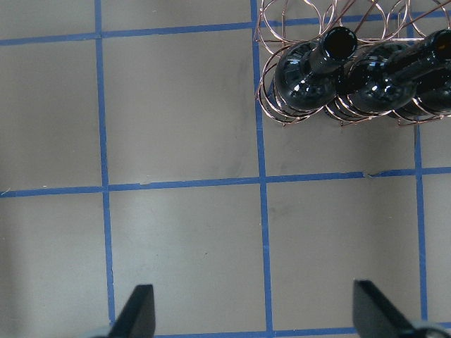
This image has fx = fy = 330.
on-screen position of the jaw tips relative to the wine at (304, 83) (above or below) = below
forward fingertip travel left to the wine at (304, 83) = 6.8 inches
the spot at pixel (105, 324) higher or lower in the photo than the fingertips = lower
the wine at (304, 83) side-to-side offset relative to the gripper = 2.5 inches right
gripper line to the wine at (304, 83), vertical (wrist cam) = 5.0 inches up
